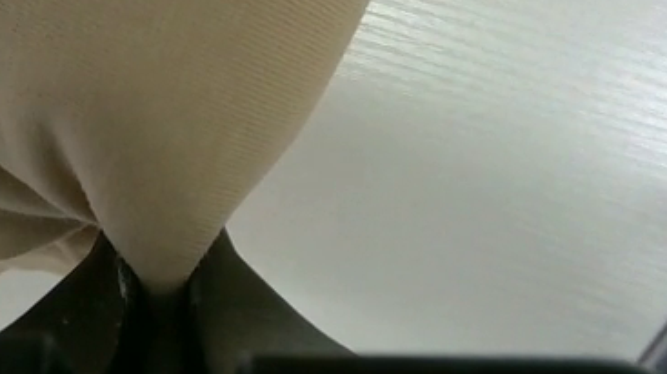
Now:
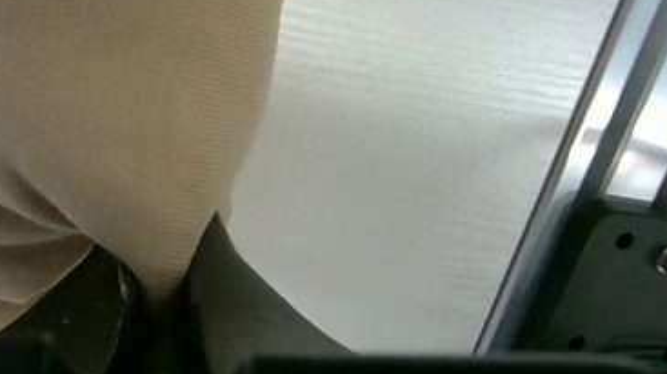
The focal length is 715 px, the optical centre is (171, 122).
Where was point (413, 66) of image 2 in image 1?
[581, 124]
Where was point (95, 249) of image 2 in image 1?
on the gripper
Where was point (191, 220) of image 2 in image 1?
moved
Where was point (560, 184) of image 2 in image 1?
out of view
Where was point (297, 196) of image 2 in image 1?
[419, 245]
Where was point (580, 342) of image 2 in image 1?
out of view
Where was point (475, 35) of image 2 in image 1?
[663, 99]
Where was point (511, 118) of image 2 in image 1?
out of view
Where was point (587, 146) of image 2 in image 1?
out of view
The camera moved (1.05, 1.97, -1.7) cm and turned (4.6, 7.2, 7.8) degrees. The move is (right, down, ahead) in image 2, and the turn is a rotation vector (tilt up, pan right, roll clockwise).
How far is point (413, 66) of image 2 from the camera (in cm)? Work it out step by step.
In image 1: (581, 124)
Lens distortion: small
With the camera's turn undone = (581, 124) rotated by (-4.6, -7.2, -7.8) degrees = (470, 133)
Disparity in y = 133 - 66 = 67 px
Pixels from centre = 133 - 122 = 11 px
Depth = (focal length * move down - pixels from centre * move ahead) / disparity = (715 * 1.97 - 11 * (-1.7)) / 67 = (1408.55 - (-18.7)) / 67 = 1427.25 / 67 = 21.3 cm
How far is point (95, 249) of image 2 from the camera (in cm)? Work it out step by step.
In image 1: it moves with the camera, so can't triangulate
Depth ≈ 11.0 cm
